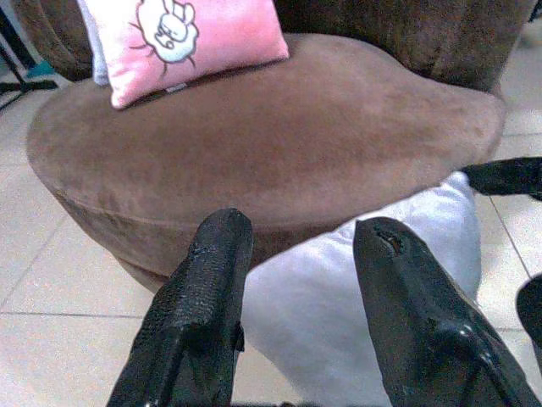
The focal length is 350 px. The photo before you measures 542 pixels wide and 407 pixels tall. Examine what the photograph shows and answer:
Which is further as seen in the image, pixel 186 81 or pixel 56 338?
pixel 56 338

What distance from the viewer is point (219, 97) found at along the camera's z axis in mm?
480

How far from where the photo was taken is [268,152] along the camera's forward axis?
0.40 m

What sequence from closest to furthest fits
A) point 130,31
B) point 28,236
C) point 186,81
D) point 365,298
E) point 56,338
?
point 365,298, point 130,31, point 186,81, point 56,338, point 28,236

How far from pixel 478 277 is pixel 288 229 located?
19.2cm

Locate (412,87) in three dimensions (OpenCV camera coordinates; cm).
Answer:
(19.0, -15.8, 47.4)

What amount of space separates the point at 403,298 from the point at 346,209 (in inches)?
12.39

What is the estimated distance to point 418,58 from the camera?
50.8 cm

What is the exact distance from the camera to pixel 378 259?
83 mm

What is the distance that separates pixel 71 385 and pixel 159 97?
54.0 centimetres

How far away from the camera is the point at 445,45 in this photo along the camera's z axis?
0.46 m

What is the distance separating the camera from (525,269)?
0.65m

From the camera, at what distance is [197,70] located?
1.619 feet

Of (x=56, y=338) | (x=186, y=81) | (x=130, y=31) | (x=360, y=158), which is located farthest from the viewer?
(x=56, y=338)

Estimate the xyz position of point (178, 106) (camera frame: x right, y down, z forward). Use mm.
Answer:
(-131, -132, 476)

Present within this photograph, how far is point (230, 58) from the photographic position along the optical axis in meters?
0.50

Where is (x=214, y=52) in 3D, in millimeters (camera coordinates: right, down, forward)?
(-83, -210, 485)

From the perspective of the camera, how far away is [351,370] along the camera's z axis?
1.075 ft

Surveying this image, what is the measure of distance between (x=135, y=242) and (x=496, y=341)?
18.69 inches

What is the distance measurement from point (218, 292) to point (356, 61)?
0.56m

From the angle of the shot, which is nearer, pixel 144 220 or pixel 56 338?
pixel 144 220

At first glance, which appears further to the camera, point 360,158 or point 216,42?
point 216,42

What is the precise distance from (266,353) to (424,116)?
1.081 feet
